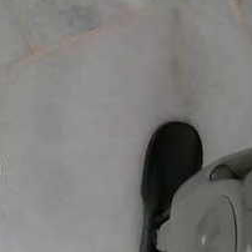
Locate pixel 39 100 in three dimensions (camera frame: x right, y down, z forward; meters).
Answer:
(-0.109, -0.031, 0.632)

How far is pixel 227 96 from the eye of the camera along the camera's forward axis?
0.644 metres

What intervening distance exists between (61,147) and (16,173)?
66mm

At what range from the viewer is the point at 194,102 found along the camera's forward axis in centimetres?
64.1

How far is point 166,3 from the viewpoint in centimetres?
63.8

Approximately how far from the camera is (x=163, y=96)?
2.097ft

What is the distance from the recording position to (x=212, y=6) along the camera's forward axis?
0.642 metres

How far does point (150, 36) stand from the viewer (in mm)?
637

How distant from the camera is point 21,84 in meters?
0.631

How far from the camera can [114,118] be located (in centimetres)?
63.6

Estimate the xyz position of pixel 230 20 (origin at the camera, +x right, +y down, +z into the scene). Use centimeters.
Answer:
(12.9, -13.0, 64.3)

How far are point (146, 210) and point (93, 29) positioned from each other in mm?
234

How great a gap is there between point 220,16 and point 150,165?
0.670 feet

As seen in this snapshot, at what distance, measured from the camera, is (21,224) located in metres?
0.634

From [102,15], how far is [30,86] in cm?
12.6

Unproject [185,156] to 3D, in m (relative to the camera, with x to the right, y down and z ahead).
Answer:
(0.071, 0.038, 0.615)

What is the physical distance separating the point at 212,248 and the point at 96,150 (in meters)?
0.356
